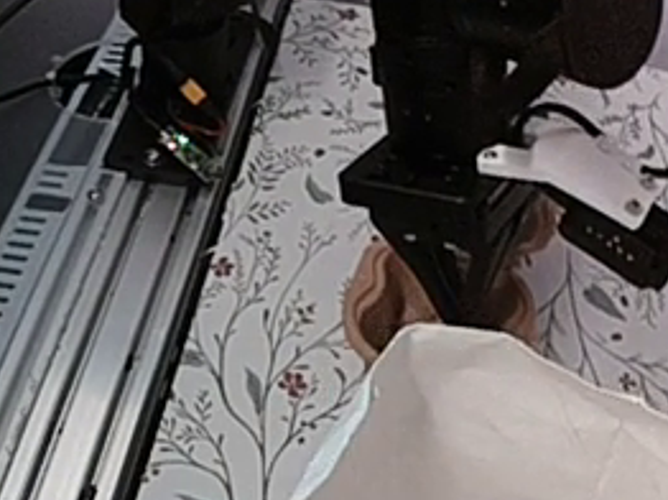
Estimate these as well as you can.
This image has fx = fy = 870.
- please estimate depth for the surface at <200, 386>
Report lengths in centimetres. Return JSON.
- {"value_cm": 47.6}
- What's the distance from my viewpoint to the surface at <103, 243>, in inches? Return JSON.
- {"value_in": 21.0}
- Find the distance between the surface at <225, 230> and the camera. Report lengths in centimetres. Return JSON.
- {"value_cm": 55.3}
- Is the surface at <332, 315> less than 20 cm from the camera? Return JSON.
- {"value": false}
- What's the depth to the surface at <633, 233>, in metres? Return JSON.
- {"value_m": 0.353}
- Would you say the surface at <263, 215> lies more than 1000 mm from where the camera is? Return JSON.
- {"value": false}
